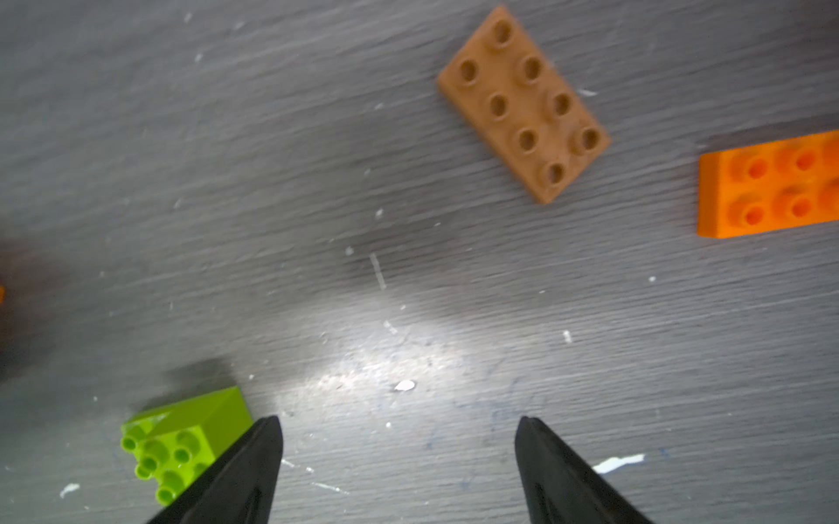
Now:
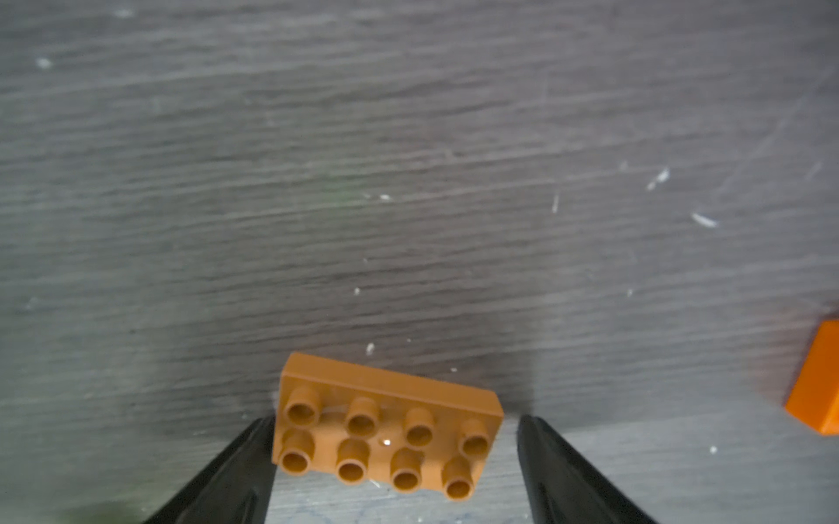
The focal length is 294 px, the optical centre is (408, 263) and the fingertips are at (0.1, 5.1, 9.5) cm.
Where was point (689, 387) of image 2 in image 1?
[615, 223]
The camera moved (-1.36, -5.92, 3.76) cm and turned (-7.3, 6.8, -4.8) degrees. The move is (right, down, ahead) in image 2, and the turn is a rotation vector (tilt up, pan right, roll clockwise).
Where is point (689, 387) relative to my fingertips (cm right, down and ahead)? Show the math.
Match in image 1: (615, 223)
Lens distortion: small
Corrected for the turn = (615, 223) rotated by (7.3, -6.8, 4.8) degrees = (574, 204)
Disparity in y = 204 - 387 = -183 px
Pixels from centre = 204 - 263 = -59 px
Depth = (focal length * move down - pixels from centre * move ahead) / disparity = (294 * (-5.92) - (-59) * 3.76) / (-183) = (-1740.48 - (-221.84)) / (-183) = -1518.64 / (-183) = 8.3 cm
Right of the camera: about 8.0 cm
Down from the camera: about 3.3 cm
Offset = (right, down, depth) - fingertips = (8.0, 3.3, 8.3) - (0.1, 5.1, 9.5) = (7.9, -1.8, -1.2) cm
If I closed now, would that point be between the fingertips? no
